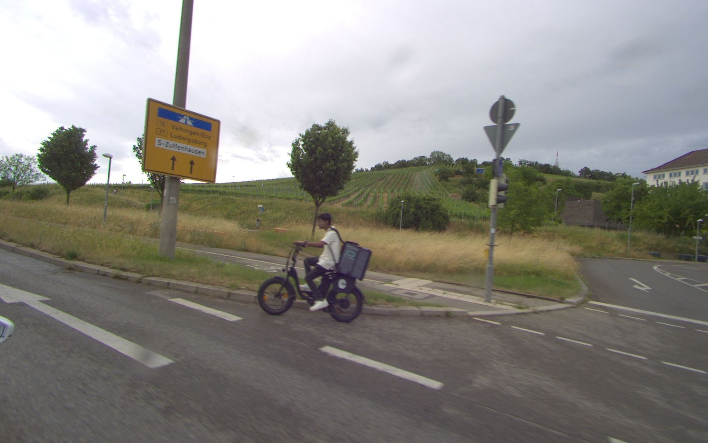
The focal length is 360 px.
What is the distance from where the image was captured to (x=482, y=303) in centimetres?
828

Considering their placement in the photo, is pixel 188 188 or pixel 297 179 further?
pixel 188 188

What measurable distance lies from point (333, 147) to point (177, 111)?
26.8ft

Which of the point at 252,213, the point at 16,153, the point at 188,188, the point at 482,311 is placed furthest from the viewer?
the point at 188,188

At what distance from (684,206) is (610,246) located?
350 inches

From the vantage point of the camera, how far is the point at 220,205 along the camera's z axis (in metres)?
54.0

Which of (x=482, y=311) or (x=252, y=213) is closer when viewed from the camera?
(x=482, y=311)

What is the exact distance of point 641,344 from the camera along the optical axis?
21.0 ft

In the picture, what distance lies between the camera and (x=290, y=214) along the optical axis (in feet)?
151

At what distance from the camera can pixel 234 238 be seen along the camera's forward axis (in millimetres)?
17033

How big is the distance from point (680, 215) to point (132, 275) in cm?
5202

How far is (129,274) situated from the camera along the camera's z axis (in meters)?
7.03

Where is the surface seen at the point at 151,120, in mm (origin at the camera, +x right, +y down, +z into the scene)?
(-5196, -2713, 9275)

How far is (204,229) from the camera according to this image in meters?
18.8

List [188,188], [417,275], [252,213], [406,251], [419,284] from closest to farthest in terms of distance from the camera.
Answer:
1. [419,284]
2. [417,275]
3. [406,251]
4. [252,213]
5. [188,188]

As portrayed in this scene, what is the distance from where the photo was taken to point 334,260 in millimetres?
5711

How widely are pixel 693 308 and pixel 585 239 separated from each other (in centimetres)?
3309

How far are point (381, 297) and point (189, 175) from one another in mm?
6429

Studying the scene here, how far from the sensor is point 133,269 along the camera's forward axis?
7.49 metres

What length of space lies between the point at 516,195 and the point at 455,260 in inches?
686

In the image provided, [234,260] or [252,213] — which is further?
[252,213]

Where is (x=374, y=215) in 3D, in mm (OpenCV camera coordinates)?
(2296, -1834, 44491)

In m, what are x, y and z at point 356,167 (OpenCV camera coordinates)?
(0.03, -2.94, 17.32)
